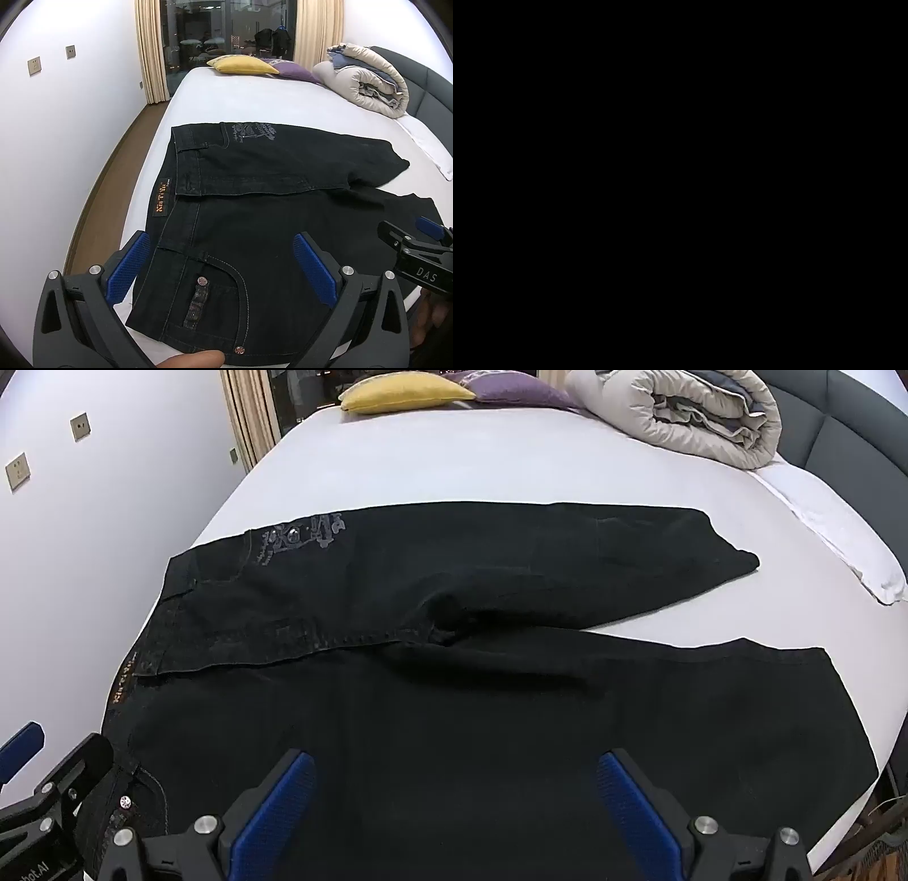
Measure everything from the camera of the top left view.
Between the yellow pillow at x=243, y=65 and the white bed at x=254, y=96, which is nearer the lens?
white bed
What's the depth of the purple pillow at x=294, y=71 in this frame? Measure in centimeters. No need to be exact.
88
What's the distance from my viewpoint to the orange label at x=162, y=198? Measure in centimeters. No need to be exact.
23
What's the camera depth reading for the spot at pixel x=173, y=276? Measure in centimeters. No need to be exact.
16
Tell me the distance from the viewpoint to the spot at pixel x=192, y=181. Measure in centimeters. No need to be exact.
25
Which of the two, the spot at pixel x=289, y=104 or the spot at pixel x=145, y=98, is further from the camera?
spot at pixel x=145, y=98
